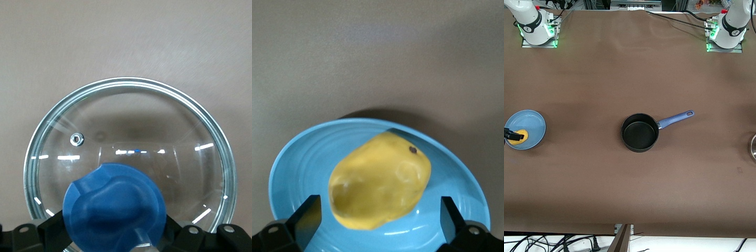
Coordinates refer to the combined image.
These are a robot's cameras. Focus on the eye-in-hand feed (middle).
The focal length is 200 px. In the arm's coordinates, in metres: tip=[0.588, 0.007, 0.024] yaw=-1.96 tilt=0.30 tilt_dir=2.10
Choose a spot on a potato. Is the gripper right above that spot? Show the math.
Potato: at (379, 184)
Where the gripper would land: (382, 200)
Offset right in the image: about 0.005 m
Offset up in the image: about 0.032 m
Image right, in the arm's axes = (cos(yaw), sin(yaw)) = (cos(-1.96), sin(-1.96)) = (-0.379, -0.925)
Image up, in the arm's axes = (-sin(yaw), cos(yaw)) = (0.925, -0.379)
Move = offset right * image right + offset up * image up = 0.005 * (-0.379, -0.925) + 0.032 * (0.925, -0.379) = (0.028, -0.017) m
New position = tip + move = (0.588, 0.007) + (0.028, -0.017) = (0.616, -0.010) m
Length of the move = sqrt(0.028^2 + (-0.017)^2) = 0.033 m
Lined up (within 0.02 m)? 0.033 >= 0.02, so no
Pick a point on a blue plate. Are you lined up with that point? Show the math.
Blue plate: at (295, 168)
Where the gripper would land: (382, 200)
Offset right in the image: about -0.084 m
Offset up in the image: about 0.013 m
Image right, in the arm's axes = (cos(yaw), sin(yaw)) = (cos(-1.96), sin(-1.96)) = (-0.379, -0.925)
Image up, in the arm's axes = (-sin(yaw), cos(yaw)) = (0.925, -0.379)
Move = offset right * image right + offset up * image up = -0.084 * (-0.379, -0.925) + 0.013 * (0.925, -0.379) = (0.044, 0.073) m
New position = tip + move = (0.588, 0.007) + (0.044, 0.073) = (0.632, 0.080) m
Length of the move = sqrt(0.044^2 + 0.073^2) = 0.085 m
Lined up (within 0.02 m)? 0.085 >= 0.02, so no
